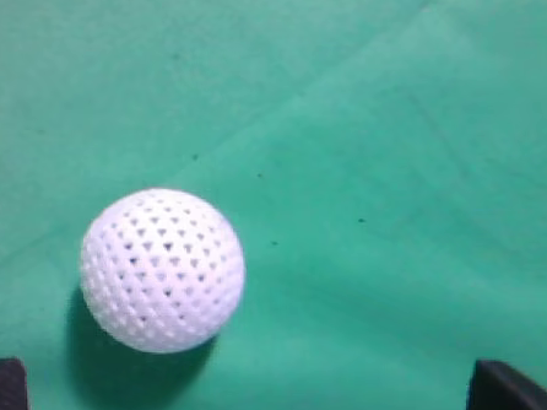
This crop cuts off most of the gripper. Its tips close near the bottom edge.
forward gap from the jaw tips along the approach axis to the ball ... 1.7 cm
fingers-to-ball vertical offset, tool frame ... up by 2.2 cm
